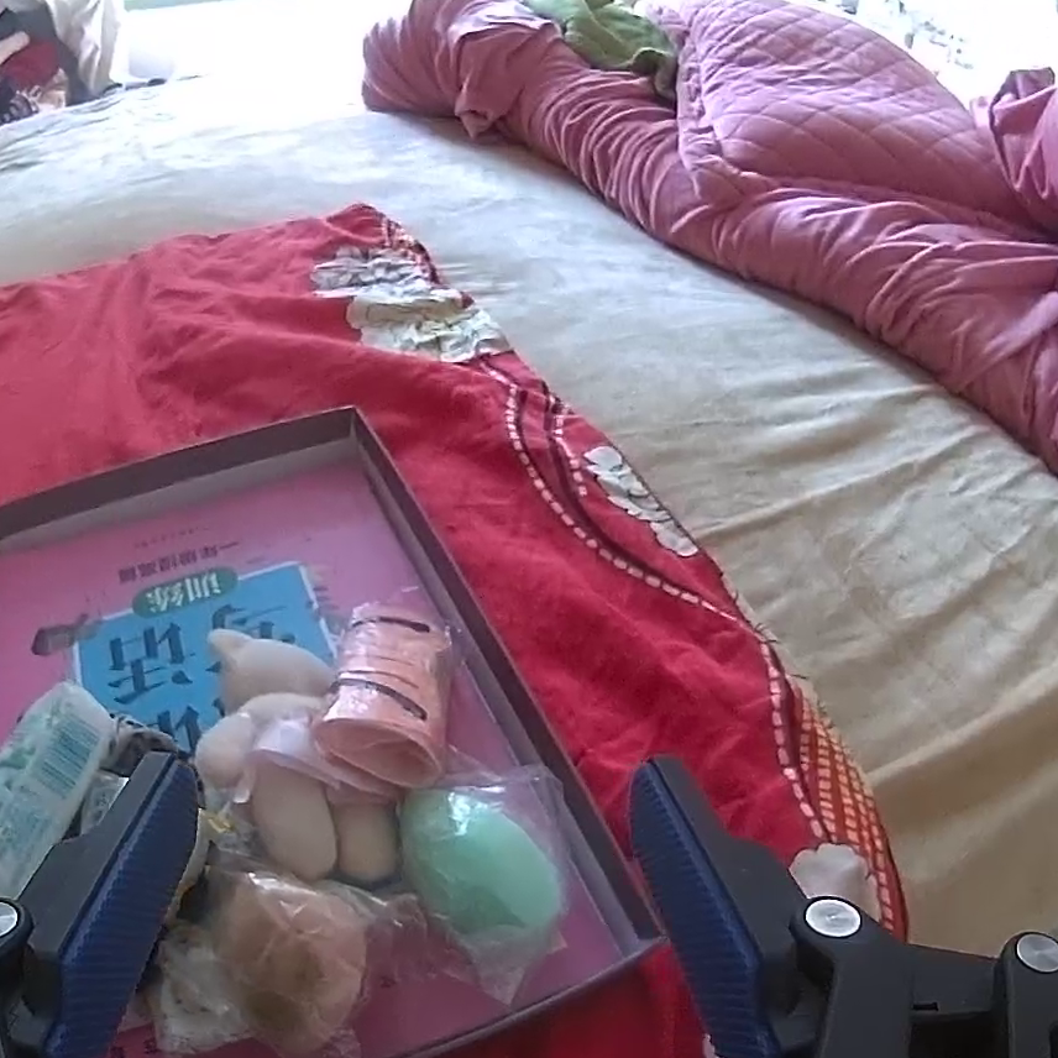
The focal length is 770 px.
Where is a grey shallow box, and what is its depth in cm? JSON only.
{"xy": [137, 481], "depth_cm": 38.0}
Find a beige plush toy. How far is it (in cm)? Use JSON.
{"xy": [273, 742], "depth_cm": 22.2}
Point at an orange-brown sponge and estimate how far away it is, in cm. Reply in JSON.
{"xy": [299, 941], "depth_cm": 18.3}
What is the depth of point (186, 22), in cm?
215.0
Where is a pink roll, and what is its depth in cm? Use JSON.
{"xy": [388, 706], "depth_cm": 23.4}
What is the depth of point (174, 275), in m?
0.589
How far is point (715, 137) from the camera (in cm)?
62.7
